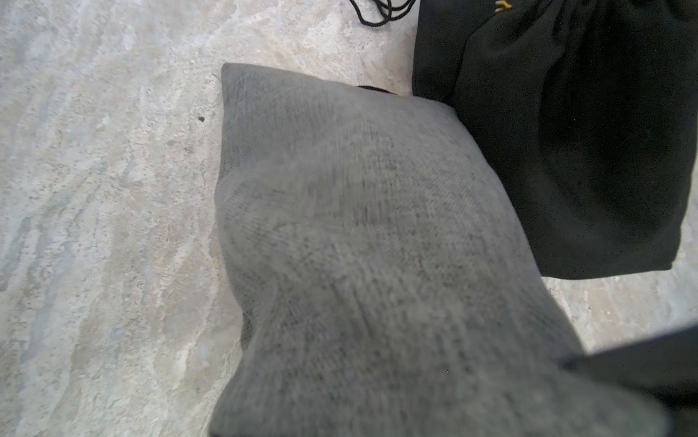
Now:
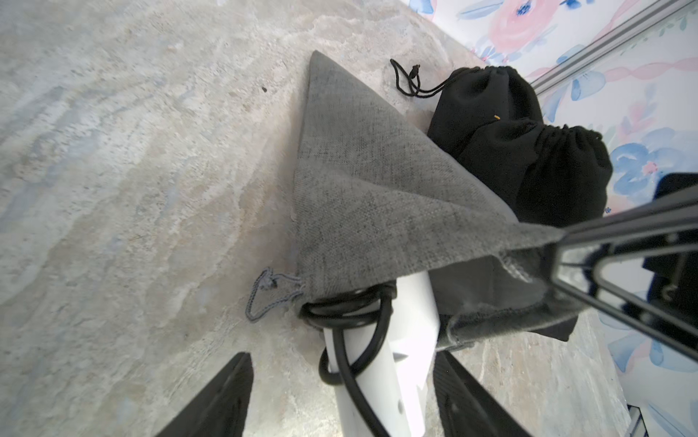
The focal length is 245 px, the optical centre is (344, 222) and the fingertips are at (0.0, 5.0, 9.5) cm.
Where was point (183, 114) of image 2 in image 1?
[132, 189]
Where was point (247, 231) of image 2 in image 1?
[225, 277]
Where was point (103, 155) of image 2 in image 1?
[80, 261]
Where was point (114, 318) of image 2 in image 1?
[136, 393]
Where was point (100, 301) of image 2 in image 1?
[120, 383]
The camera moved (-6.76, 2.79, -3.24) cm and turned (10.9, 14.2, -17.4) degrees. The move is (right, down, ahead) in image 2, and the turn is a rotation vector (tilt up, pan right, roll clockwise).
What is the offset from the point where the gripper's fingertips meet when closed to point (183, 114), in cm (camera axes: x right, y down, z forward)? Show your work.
Same point in image 1: (132, 189)
Lens distortion: small
Corrected for the turn = (132, 189) rotated by (-10.9, -14.2, 17.4) degrees = (27, 144)
Disparity in x = 27 − 183 = -156 px
Pixels from centre = 27 − 344 = -317 px
Depth = (focal length × move right − pixels from centre × move ahead) ÷ disparity = (245 × (-6.76) − (-317) × (-3.24)) ÷ (-156) = (-1656.2 − 1027.08) ÷ (-156) = -2683.28 ÷ (-156) = 17.2 cm
Right of the camera ≈ -11.3 cm
Down from the camera ≈ -7.1 cm
Offset = (right, down, depth) − fingertips = (-11.3, -7.1, 17.2) − (0.0, 5.0, 9.5) = (-11.3, -12.1, 7.7) cm
Between the fingers? no
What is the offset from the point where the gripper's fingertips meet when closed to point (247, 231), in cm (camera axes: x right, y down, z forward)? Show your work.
Same point in image 1: (225, 277)
Lens distortion: small
Corrected for the turn = (225, 277) rotated by (-10.9, -14.2, 17.4) degrees = (105, 284)
Disparity in x = 105 − 247 = -142 px
Pixels from centre = 105 − 344 = -239 px
Depth = (focal length × move right − pixels from centre × move ahead) ÷ disparity = (245 × (-6.76) − (-239) × (-3.24)) ÷ (-142) = (-1656.2 − 774.36) ÷ (-142) = -2430.56 ÷ (-142) = 17.1 cm
Right of the camera = (x − centre x) × depth ÷ focal length = (247 − 344) × 17.1 ÷ 245 = -6.8 cm
Down from the camera = (y − centre y) × depth ÷ focal length = (231 − 222) × 17.1 ÷ 245 = 0.6 cm
Offset = (right, down, depth) − fingertips = (-6.8, 0.6, 17.1) − (0.0, 5.0, 9.5) = (-6.8, -4.4, 7.6) cm
Between the fingers? no
